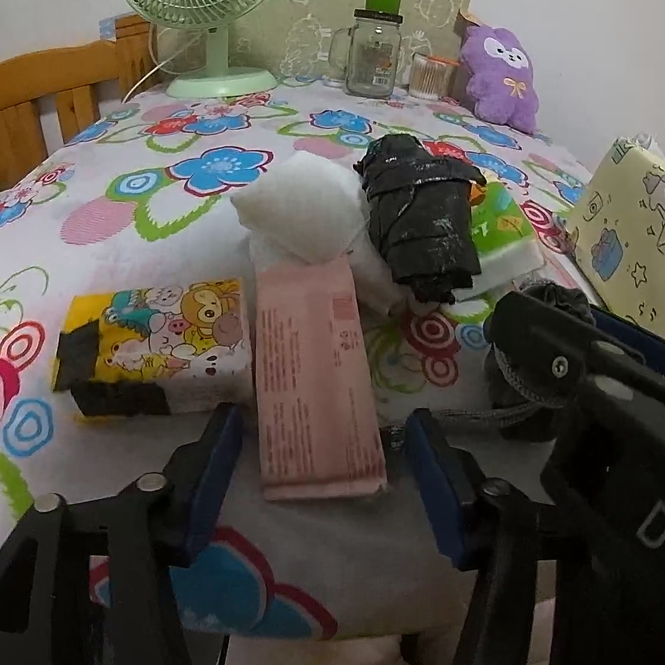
Prompt: Quick check: width of the pink packet?
Response: Looks like 3.8 centimetres.

Prompt: How far does the yellow cartoon tissue pack located at (147, 351) lie from the point of view of this shot?
Response: Depth: 11.5 centimetres.

Prompt: What depth would a depth sensor at the camera report for the pink packet?
Response: Roughly 11.2 centimetres.

